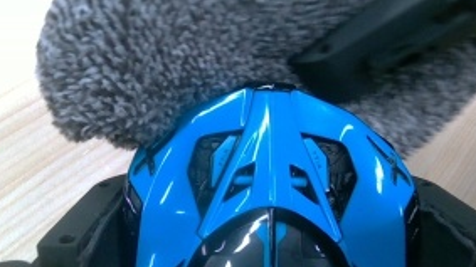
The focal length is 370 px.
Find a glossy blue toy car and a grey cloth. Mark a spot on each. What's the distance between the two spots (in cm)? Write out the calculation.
Glossy blue toy car: pixel (271, 193), depth: about 7.2 cm
Grey cloth: pixel (158, 37), depth: about 8.5 cm
Offset in the image plane: about 4.3 cm
Depth offset = 8.5 - 7.2 = 1.3 cm
Straight-line distance = sqrt(offset in the image plane^2 + depth offset^2) = sqrt(4.3^2 + 1.3^2) = 4.5 cm
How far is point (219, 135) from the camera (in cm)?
7.6
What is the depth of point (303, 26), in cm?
9.0
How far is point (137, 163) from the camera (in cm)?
7.6
